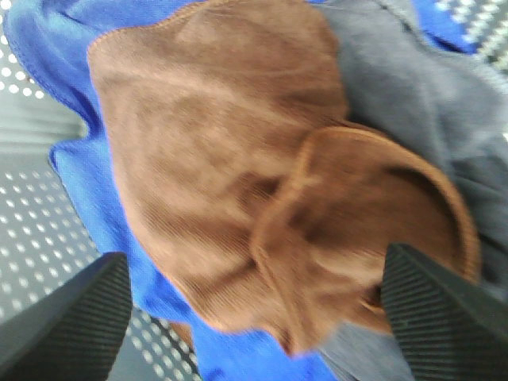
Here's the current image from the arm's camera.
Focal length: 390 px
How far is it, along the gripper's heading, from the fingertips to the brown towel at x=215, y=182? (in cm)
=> 8.6 centimeters
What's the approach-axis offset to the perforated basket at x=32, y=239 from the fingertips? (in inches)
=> 4.4 inches
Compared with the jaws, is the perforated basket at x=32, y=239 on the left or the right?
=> left
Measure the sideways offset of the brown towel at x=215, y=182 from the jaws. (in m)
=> left: 0.018 meters
